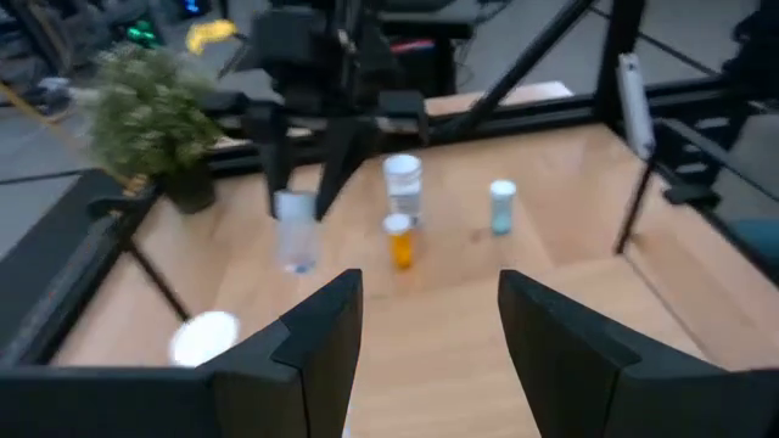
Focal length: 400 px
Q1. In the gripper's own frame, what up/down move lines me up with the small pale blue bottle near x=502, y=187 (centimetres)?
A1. down 5.7

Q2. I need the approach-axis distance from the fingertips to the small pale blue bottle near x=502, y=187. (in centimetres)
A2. 32.5

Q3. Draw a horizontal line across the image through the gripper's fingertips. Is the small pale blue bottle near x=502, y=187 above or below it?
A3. above

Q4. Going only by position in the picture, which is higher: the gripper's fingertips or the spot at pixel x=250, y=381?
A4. the gripper's fingertips

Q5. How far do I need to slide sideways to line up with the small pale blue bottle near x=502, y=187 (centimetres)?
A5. right 10.9

